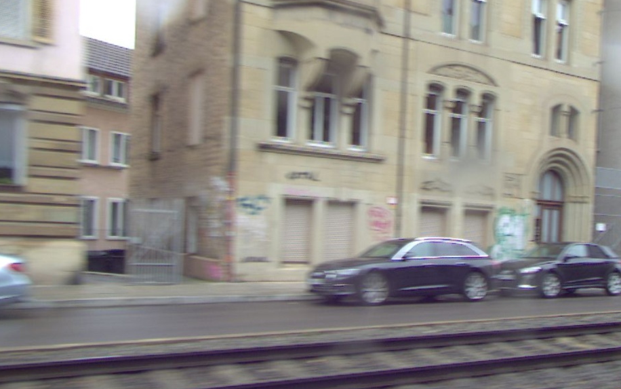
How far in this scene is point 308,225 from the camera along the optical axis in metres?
18.3

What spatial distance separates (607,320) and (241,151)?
984cm

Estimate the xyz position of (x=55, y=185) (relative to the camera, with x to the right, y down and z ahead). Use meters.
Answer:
(-5.62, -0.16, 15.12)

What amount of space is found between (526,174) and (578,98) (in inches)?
144

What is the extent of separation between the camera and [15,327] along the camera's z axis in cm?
900

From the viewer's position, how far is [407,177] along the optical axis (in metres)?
19.6

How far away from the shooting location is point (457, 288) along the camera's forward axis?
50.8 feet

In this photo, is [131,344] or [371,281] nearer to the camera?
[131,344]

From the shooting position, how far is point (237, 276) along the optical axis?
16653mm

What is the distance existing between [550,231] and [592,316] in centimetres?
1387

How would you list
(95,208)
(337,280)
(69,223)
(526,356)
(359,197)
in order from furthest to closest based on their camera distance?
(95,208), (359,197), (69,223), (337,280), (526,356)

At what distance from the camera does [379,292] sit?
14908mm

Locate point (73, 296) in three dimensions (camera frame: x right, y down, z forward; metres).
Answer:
(-4.61, 1.93, 13.21)

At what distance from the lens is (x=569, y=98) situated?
74.9 feet

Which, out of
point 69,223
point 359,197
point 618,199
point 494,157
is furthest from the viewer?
point 618,199

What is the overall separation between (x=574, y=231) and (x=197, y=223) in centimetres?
1331

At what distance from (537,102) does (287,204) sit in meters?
9.73

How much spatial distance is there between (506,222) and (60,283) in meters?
13.8

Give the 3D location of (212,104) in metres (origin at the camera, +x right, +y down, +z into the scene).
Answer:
(-2.55, -2.25, 17.97)

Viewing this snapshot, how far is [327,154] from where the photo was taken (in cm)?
1834

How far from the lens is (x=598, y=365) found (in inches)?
279

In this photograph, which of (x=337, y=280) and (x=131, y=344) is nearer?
(x=131, y=344)

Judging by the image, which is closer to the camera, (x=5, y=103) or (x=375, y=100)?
(x=5, y=103)
